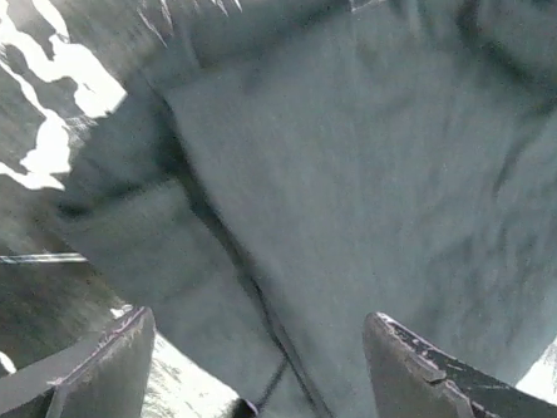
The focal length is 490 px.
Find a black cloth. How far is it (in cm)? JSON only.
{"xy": [419, 150], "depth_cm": 22.8}
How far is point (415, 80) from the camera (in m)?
0.223
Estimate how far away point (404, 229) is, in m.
0.227
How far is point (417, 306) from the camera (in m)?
0.231
